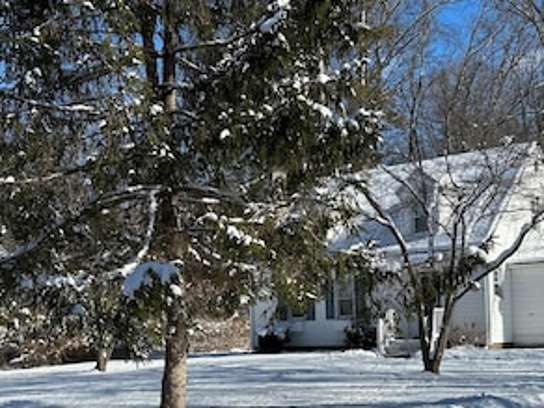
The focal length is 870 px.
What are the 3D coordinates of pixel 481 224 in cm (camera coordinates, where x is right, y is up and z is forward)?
(727, -74, 3077)

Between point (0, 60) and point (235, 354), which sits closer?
point (0, 60)

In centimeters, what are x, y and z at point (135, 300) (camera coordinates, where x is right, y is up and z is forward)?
(-157, -111, 994)

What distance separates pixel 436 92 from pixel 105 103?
13226mm

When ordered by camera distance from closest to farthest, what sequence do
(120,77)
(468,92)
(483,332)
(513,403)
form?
(120,77) < (513,403) < (468,92) < (483,332)

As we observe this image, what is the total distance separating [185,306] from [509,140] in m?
11.6

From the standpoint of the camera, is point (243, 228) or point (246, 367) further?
point (246, 367)

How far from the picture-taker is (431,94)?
22.3m

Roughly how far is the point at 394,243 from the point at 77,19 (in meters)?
22.4

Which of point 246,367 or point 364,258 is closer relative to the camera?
point 364,258

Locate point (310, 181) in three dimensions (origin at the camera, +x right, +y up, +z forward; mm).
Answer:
(488, 277, 11371)

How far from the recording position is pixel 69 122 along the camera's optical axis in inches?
455

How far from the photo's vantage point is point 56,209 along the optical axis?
37.7 ft

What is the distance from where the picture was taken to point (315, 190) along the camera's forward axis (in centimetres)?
1202

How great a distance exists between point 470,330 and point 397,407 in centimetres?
1518

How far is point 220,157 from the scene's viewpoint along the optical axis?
11.3 metres

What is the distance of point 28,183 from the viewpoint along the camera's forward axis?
11019 mm

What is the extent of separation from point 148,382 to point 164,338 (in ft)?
34.4

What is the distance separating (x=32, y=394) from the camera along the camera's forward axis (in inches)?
767

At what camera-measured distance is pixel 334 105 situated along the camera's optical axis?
11.6m

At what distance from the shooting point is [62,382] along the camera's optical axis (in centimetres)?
2240

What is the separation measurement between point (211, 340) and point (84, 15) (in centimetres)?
2477

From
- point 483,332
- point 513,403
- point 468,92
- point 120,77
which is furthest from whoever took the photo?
point 483,332
